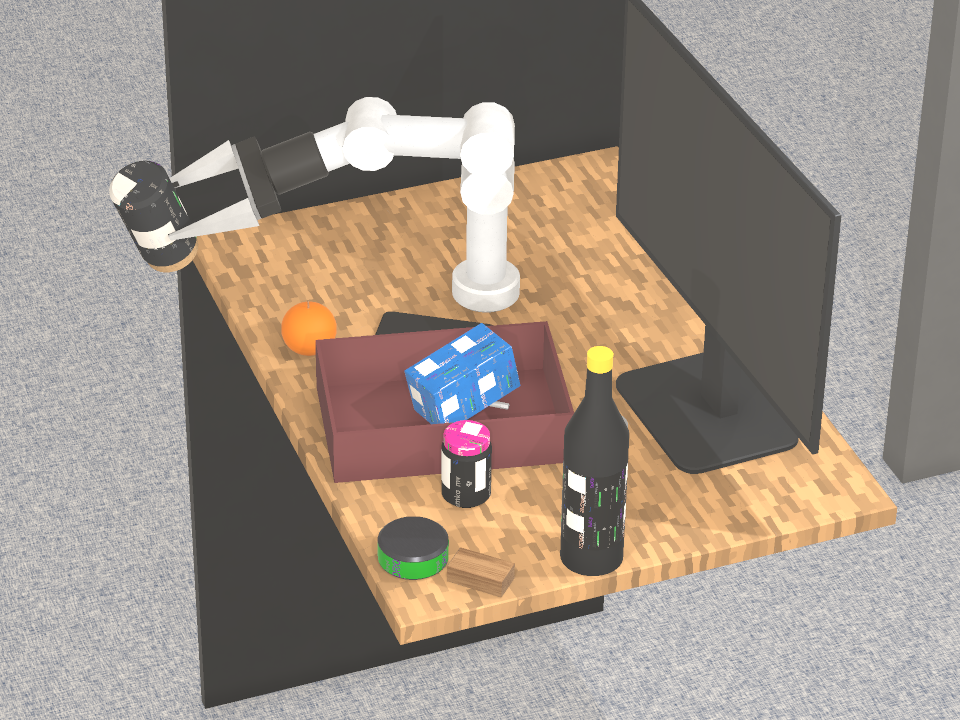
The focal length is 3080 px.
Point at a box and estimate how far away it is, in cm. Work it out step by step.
Location: (463, 377)
Opposite edges: (414, 408), (511, 348)
Size in the image = sqrt((511 - 414)**2 + (408 - 348)**2) = 114 px
Physical size ~ 14.5 cm
Depth = focal length * physical size / size in the image = 3080 * 14.5 / 114 = 391.8 cm
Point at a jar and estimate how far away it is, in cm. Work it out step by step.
Location: (466, 464)
Opposite edges: (466, 420), (466, 507)
Size in the image = 507 - 420 = 87 px
Physical size ~ 10.7 cm
Depth = focal length * physical size / size in the image = 3080 * 10.7 / 87 = 378.8 cm
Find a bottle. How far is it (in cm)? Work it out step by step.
Location: (595, 475)
Opposite edges: (563, 459), (627, 462)
Size in the image = sqrt((627 - 563)**2 + (462 - 459)**2) = 64 px
Physical size ~ 7.5 cm
Depth = focal length * physical size / size in the image = 3080 * 7.5 / 64 = 360.9 cm
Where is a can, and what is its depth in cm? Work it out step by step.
Location: (413, 548)
Opposite edges: (378, 548), (448, 548)
Size in the image = 448 - 378 = 70 px
Physical size ~ 8.3 cm
Depth = focal length * physical size / size in the image = 3080 * 8.3 / 70 = 365.2 cm
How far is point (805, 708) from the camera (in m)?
4.798
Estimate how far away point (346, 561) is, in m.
4.714
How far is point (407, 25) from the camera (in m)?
4.198
